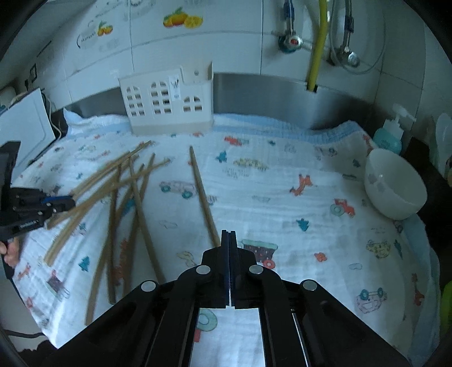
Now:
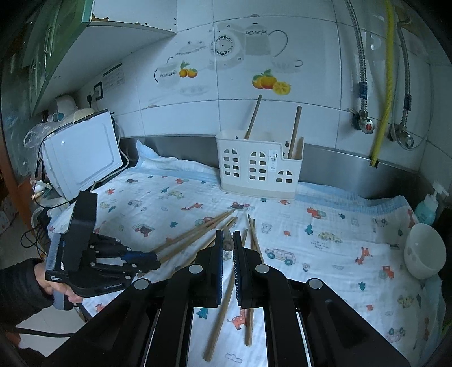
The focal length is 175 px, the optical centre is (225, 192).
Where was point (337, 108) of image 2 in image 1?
[258, 32]
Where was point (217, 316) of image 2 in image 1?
[96, 268]
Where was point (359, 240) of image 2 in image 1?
[295, 167]
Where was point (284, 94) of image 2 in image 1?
[196, 26]
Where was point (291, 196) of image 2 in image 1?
[206, 127]
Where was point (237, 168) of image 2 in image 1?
[141, 105]
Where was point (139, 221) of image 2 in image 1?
[54, 181]
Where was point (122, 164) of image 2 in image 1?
[54, 137]
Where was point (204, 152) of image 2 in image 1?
[121, 103]
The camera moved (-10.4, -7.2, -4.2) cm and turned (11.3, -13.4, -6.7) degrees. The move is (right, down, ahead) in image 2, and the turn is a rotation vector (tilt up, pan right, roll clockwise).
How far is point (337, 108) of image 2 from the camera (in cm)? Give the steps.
Same point in image 1: (258, 32)
Lens distortion: too large to triangulate
Estimated depth ≈ 33.1 cm
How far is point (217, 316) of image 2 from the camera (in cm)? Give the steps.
Same point in image 1: (96, 268)
Lens distortion: too large to triangulate
Estimated depth ≈ 19.0 cm
